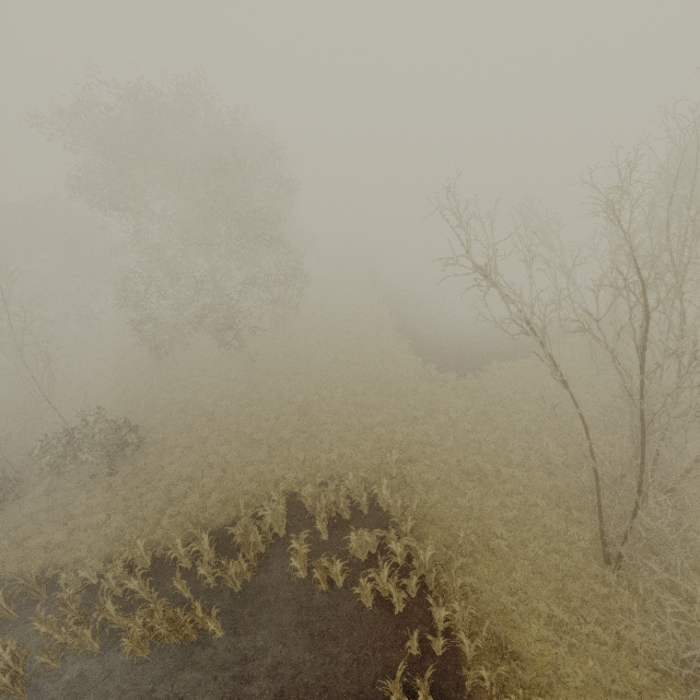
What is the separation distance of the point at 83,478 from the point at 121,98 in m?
21.1

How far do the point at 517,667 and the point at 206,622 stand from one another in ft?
30.6

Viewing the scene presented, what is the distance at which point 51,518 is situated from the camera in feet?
53.2

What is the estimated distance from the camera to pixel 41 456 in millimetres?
18125

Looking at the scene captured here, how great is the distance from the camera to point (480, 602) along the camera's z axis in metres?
10.9

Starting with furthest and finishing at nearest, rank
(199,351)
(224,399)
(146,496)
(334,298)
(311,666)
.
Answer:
(334,298)
(199,351)
(224,399)
(146,496)
(311,666)

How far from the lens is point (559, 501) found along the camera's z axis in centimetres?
1315

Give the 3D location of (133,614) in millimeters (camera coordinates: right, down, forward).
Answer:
(-7604, 9298, 12320)

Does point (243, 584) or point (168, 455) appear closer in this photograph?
point (243, 584)

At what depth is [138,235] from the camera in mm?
22750

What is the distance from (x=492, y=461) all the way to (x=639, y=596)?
599cm

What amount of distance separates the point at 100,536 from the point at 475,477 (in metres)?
16.5

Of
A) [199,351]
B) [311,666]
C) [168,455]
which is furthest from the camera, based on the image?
[199,351]

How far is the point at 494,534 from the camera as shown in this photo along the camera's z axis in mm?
12578

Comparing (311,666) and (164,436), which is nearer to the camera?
(311,666)

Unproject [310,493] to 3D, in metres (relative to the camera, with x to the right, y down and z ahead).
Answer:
(-1.58, 5.68, 13.81)

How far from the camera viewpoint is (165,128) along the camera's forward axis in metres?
20.5

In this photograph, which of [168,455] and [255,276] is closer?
[168,455]

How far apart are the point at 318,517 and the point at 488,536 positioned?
6121 mm

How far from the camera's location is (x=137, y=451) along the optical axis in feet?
63.4

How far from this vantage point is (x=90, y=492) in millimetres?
17312
